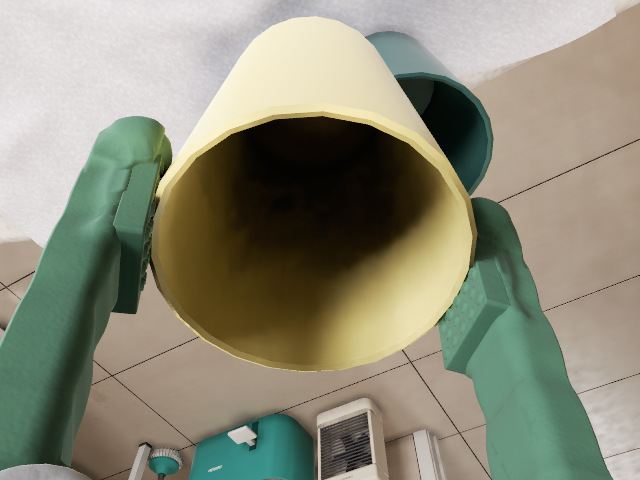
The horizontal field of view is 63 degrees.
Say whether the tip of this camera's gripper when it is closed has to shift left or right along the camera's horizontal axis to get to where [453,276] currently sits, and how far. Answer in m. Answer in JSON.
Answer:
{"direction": "right", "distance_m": 0.033}

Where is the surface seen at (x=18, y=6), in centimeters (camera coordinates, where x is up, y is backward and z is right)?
(13.0, -29.3, -16.8)

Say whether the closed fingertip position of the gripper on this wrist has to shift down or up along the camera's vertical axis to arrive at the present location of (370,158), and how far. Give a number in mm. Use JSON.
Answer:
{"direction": "up", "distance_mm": 23}

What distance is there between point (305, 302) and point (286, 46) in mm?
71

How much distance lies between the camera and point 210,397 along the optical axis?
1838 millimetres

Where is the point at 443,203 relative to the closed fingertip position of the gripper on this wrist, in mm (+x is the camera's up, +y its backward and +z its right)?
(1, 8, 33)

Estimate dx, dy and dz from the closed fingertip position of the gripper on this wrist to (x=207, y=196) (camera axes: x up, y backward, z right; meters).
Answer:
(0.005, -0.016, -0.030)

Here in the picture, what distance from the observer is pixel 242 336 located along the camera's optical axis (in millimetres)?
135

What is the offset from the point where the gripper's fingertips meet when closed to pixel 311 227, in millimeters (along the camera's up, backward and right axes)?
(-3, -45, 0)

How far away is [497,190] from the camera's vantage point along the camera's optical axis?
54.18 inches

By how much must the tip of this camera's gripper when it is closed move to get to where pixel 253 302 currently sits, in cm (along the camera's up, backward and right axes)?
(-2.5, -1.0, -1.6)

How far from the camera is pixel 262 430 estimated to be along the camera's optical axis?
1.844 meters

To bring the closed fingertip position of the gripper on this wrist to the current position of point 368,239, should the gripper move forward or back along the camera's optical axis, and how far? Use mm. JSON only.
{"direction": "forward", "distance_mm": 31}

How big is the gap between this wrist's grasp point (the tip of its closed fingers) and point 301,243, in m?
0.039

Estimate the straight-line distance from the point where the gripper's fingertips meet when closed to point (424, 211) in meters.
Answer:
0.032

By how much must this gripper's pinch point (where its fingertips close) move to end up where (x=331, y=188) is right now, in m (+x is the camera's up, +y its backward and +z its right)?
(0.012, -0.063, 0.007)

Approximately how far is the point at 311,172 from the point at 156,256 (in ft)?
0.347

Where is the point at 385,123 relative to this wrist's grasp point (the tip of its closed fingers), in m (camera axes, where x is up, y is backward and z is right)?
(0.014, 0.039, 0.015)

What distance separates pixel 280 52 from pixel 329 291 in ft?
0.223

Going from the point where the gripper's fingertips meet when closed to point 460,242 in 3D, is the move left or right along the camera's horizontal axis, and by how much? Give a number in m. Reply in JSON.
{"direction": "right", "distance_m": 0.034}
